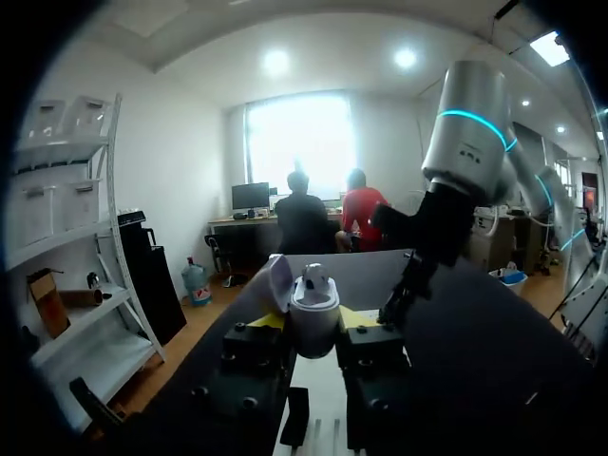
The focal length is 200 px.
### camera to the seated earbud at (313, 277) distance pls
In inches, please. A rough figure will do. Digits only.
4

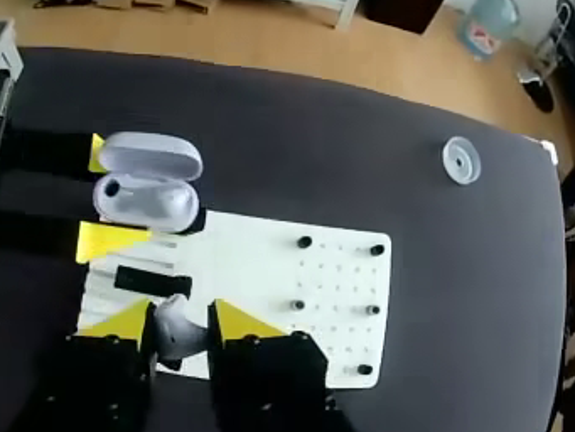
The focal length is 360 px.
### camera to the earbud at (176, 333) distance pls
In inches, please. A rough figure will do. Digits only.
4

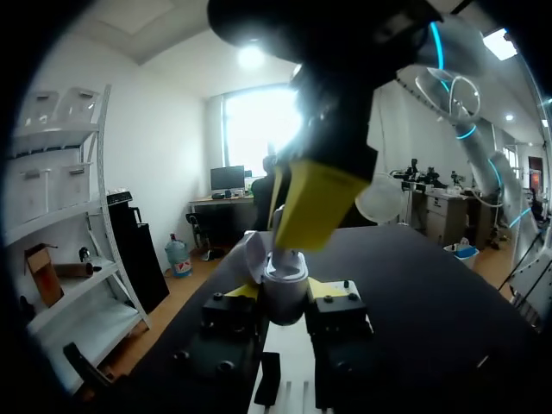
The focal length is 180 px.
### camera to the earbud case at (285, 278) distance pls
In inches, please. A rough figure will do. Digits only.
3

